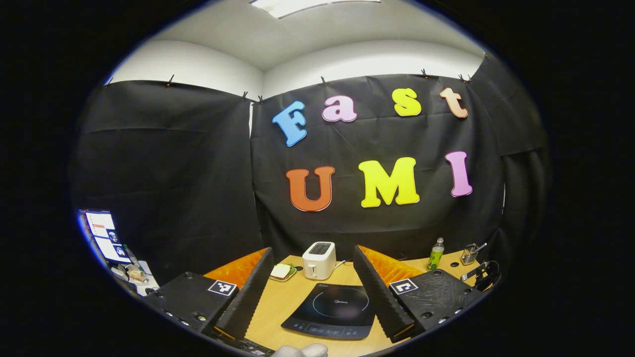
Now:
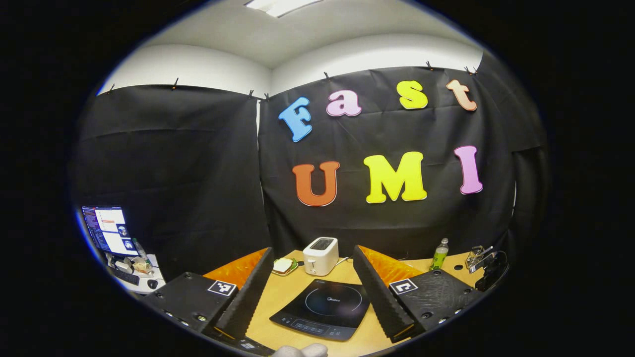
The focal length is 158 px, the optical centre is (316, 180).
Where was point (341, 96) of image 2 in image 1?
[337, 101]
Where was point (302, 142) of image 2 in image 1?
[296, 146]
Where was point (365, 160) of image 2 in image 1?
[360, 166]
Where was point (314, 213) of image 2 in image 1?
[308, 218]
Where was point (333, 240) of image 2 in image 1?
[330, 244]
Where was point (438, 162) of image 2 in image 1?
[430, 167]
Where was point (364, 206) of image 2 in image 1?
[359, 210]
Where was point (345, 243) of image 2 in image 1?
[341, 247]
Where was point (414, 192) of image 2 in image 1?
[408, 196]
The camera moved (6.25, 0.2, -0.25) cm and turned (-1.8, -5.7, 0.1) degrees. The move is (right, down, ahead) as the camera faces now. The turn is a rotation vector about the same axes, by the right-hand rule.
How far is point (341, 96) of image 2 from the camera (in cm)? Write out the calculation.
Same point in image 1: (337, 101)
Lens distortion: too large to triangulate
Depth by eye ~ 86.2 cm
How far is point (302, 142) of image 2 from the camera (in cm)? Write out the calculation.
Same point in image 1: (296, 146)
Lens distortion: too large to triangulate
Depth by eye ~ 98.1 cm
